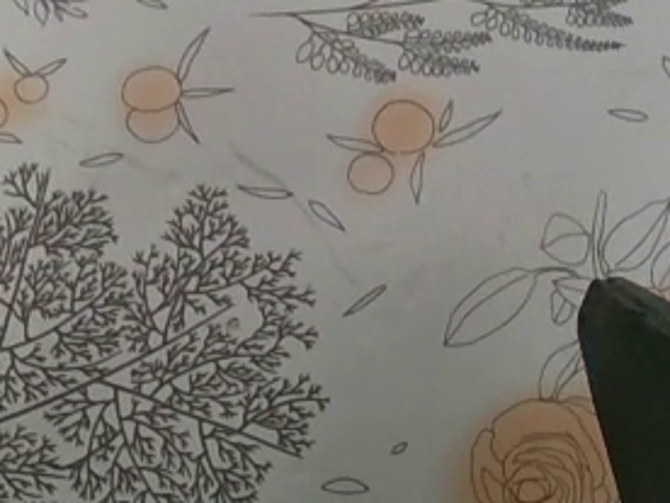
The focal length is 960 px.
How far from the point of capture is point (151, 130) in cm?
17.6

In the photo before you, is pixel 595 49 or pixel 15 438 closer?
pixel 15 438

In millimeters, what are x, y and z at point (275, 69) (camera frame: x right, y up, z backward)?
(-11, 35, -179)

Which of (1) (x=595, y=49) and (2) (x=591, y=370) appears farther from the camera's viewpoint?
(1) (x=595, y=49)

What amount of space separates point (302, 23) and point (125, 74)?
0.116 ft

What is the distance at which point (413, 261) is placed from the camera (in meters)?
0.17

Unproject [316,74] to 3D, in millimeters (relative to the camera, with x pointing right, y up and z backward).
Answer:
(-4, 34, -180)

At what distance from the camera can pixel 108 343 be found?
0.552 feet

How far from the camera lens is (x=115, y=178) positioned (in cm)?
17.3

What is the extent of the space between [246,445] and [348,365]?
0.02 meters

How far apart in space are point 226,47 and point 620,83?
76 millimetres

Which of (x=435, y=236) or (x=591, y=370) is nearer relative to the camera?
(x=591, y=370)

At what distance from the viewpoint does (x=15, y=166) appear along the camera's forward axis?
17.3cm

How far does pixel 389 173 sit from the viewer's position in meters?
0.18

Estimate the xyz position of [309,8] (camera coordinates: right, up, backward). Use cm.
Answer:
(-0.5, 4.7, -18.2)

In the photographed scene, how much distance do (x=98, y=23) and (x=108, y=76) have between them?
1.1 cm

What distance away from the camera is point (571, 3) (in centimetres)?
18.6

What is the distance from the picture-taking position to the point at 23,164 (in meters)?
0.17

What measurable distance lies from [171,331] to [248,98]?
0.05 m

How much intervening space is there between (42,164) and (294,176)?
4.7cm

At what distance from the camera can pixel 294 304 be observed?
17.2 centimetres
